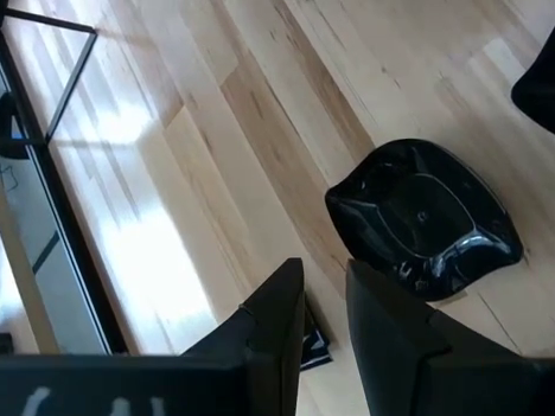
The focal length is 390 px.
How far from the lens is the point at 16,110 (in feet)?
1.84

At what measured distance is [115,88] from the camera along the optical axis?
16.88 inches

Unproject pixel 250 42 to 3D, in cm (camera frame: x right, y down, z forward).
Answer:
(-2.0, -12.9, 30.0)

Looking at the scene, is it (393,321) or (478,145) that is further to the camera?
(478,145)

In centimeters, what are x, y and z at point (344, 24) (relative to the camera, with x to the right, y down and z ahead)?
(4.4, -12.0, 24.9)

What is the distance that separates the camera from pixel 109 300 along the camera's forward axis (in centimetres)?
49.6

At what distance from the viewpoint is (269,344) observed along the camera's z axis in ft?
0.20

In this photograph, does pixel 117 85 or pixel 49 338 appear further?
pixel 117 85

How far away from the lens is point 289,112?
285 millimetres

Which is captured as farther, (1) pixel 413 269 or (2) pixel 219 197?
(2) pixel 219 197

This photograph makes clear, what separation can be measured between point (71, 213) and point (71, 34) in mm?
226

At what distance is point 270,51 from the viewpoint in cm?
28.8

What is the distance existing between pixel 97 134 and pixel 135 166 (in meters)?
0.09

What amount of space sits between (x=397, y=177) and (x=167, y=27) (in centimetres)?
26.6

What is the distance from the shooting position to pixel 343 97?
0.839 feet

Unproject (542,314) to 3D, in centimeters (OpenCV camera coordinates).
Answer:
(14.1, 5.7, 19.5)

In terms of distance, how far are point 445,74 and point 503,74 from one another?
0.098 feet

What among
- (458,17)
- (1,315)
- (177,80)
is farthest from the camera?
(177,80)

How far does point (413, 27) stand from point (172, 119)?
23.5cm

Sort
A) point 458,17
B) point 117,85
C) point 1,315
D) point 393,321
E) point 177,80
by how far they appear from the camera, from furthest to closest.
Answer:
1. point 117,85
2. point 177,80
3. point 1,315
4. point 458,17
5. point 393,321

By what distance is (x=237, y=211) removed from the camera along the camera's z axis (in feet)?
1.09

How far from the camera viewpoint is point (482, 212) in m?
0.19

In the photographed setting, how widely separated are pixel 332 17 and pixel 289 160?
0.10 metres
